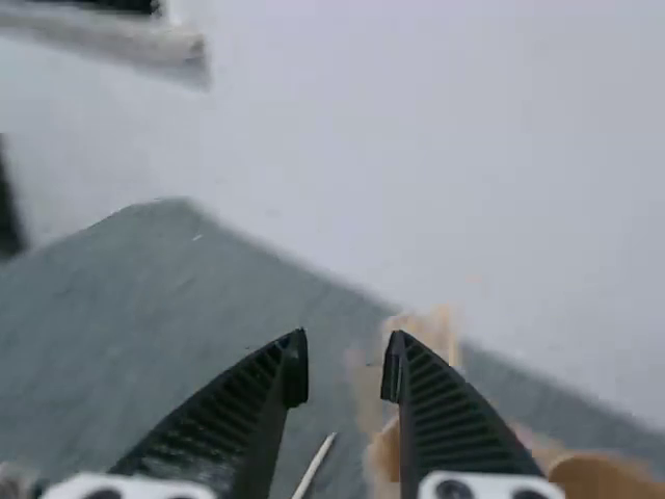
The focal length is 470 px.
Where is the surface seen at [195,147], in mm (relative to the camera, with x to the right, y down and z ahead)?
(-208, -145, 663)

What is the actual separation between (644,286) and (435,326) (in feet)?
0.662

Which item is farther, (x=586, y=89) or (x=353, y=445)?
(x=353, y=445)

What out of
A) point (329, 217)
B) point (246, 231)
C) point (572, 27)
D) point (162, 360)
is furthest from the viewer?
point (246, 231)

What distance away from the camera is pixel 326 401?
428 millimetres

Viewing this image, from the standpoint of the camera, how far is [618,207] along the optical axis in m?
0.371

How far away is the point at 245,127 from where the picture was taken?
0.591 meters

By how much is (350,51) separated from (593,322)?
1.131ft

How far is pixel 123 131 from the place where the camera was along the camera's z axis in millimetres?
742

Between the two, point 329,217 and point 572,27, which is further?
point 329,217

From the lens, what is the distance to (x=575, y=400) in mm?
450

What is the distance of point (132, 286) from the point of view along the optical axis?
0.530 meters

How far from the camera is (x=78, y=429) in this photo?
0.390m

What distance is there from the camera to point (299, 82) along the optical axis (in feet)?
1.682

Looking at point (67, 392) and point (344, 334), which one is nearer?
point (67, 392)

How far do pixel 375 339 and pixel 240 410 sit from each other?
16.04 inches

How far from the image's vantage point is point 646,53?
31.7cm

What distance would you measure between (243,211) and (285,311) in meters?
0.219

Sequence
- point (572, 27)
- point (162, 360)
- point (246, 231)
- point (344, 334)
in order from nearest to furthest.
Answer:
1. point (572, 27)
2. point (162, 360)
3. point (344, 334)
4. point (246, 231)

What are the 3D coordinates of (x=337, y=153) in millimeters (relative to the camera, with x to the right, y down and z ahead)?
(-7, -108, 523)

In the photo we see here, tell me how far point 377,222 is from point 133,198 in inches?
19.73

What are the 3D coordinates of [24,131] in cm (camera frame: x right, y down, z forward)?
(-63.3, -23.5, 93.1)

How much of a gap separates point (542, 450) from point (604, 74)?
0.307 meters
